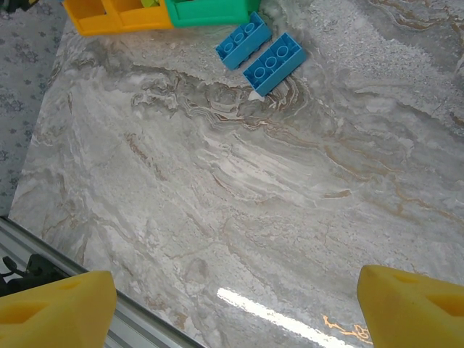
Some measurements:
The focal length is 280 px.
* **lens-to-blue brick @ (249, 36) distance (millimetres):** 319
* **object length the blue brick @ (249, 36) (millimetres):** 62
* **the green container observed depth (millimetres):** 361
